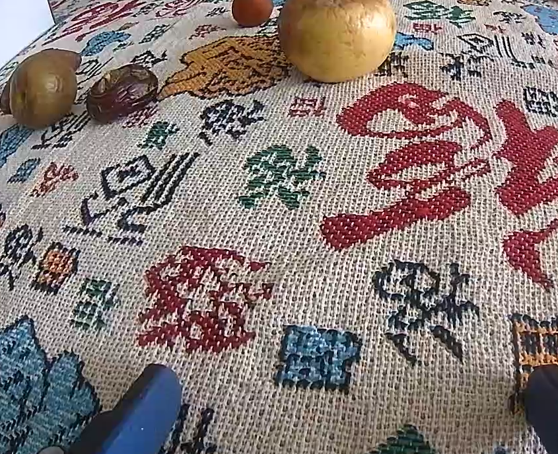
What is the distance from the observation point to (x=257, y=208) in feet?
0.523

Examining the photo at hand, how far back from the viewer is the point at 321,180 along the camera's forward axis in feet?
0.546

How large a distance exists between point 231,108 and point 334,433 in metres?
0.171

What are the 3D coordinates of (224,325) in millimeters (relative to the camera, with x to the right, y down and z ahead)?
(-18, 31, 128)

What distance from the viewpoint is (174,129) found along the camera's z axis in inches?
8.19

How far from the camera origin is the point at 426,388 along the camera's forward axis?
0.104 metres

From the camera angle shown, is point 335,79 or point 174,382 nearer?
point 174,382

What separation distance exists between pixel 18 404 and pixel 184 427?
0.069 meters

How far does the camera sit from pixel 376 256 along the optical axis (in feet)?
0.449

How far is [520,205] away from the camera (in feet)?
0.470

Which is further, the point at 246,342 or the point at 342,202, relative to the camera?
the point at 342,202

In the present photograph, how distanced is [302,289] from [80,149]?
162 millimetres

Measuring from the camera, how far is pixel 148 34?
0.324 meters

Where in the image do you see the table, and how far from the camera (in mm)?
[411,193], 155 mm

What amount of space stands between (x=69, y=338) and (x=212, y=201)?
0.258ft

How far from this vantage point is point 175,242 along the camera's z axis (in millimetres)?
154

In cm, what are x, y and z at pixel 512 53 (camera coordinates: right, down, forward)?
(16.0, -12.9, 23.6)

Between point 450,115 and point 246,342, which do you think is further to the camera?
point 450,115

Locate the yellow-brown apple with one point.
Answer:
(337, 30)
